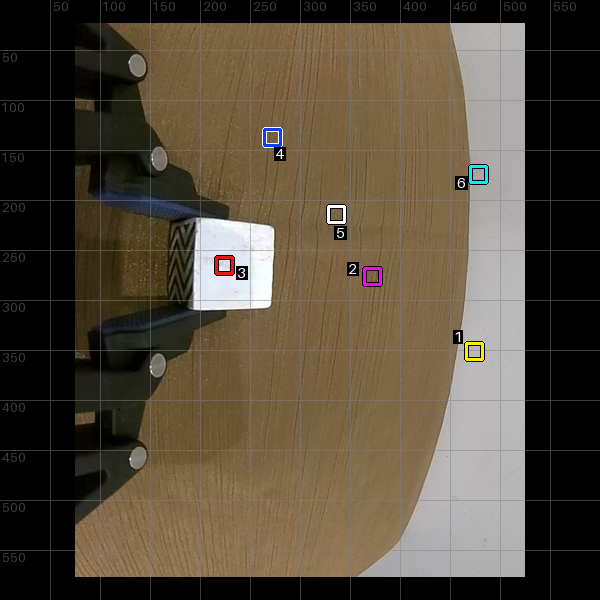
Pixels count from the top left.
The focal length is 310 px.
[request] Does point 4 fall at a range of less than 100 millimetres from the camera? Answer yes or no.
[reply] No.
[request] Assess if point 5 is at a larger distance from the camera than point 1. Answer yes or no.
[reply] No.
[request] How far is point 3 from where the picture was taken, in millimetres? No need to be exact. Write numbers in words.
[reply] One hundred three millimetres.
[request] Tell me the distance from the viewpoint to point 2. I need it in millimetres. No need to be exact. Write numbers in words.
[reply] Two hundred two millimetres.
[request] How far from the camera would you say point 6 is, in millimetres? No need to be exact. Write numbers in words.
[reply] Two hundred ninety-one millimetres.
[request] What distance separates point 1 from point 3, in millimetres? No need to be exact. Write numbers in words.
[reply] Three hundred nineteen millimetres.
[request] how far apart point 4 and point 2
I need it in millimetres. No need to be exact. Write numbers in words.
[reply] One hundred ten millimetres.
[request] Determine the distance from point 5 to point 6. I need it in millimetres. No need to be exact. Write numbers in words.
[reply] Two hundred thirty-five millimetres.
